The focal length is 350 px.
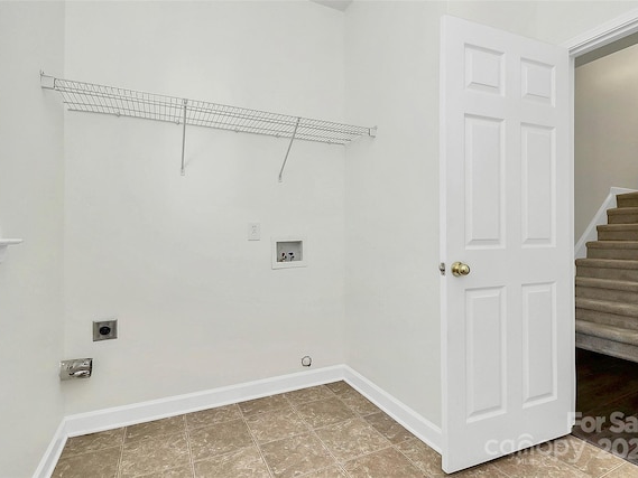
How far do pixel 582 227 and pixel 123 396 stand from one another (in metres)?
4.98

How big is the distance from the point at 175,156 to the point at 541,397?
2.36m

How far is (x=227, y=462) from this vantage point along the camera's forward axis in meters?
1.68

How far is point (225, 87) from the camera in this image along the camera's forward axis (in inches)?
88.6

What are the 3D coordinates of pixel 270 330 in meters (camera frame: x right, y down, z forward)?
(-0.32, 0.62, 2.39)

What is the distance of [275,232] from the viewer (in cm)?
240

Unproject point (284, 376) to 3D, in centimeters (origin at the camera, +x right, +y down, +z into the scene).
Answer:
(-24, 94, 243)

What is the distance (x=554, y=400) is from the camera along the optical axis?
5.78 feet

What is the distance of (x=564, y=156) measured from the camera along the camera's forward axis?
177 cm

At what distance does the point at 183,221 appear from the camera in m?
2.14

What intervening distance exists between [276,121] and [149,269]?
118 centimetres

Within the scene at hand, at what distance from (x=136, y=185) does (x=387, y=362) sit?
1.81m

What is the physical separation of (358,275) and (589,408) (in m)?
1.58

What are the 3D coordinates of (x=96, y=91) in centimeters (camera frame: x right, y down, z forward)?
(-120, -80, 193)

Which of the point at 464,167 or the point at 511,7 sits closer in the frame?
the point at 464,167

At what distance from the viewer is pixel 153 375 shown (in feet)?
6.84

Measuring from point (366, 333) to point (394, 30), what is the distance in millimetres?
1896

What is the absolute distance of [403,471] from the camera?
1598mm

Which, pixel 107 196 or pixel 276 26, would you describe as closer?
pixel 107 196

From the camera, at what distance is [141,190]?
2.05 meters

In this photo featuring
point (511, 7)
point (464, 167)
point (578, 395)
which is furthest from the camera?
point (578, 395)

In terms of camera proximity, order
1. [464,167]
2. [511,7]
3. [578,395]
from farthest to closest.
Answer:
[578,395], [511,7], [464,167]

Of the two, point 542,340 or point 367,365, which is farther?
point 367,365
